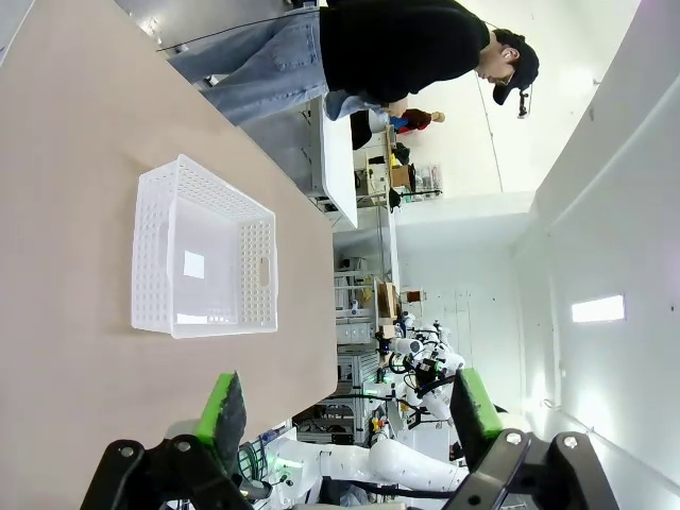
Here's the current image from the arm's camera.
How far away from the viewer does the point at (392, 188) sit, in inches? 157.7 in
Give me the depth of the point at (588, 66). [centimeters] 324.0 cm
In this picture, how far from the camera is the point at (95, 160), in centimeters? 36.2 cm
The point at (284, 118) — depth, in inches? 117.8 in
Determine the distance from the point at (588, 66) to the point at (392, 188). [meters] 2.698 m
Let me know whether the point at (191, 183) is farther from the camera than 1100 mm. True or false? False
